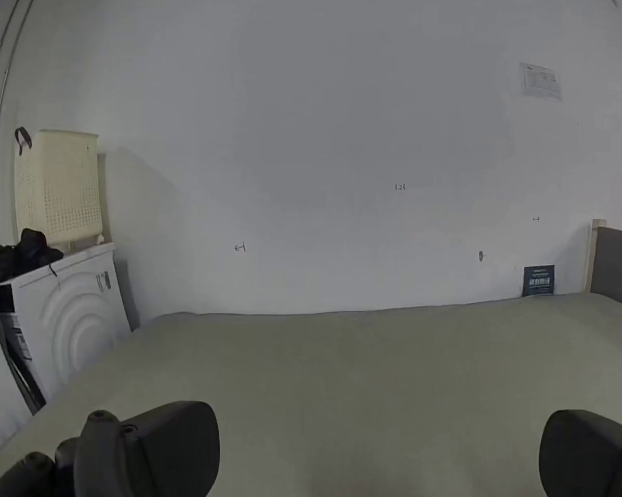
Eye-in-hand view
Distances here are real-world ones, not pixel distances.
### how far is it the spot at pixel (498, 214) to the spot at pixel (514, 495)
Just about 105.3 cm.

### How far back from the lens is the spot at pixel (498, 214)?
Depth: 103.3 cm.

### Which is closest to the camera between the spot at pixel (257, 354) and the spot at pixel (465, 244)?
The nearer one is the spot at pixel (257, 354).

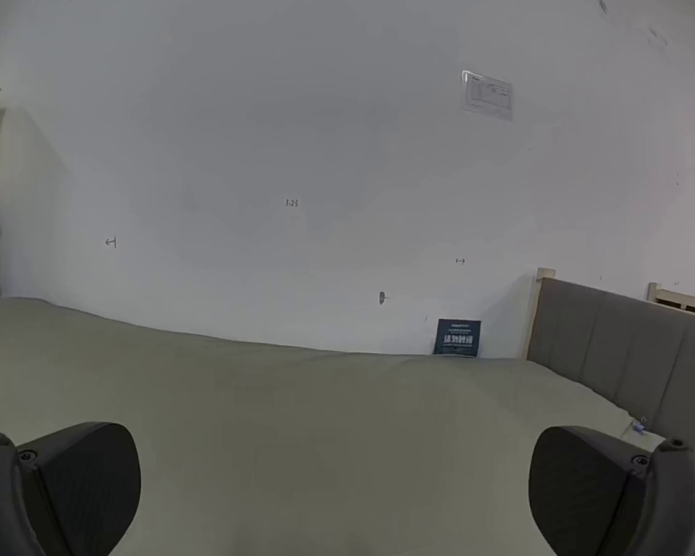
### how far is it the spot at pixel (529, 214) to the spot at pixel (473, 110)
Just about 45.7 cm.

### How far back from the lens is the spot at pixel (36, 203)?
Depth: 99.9 cm.

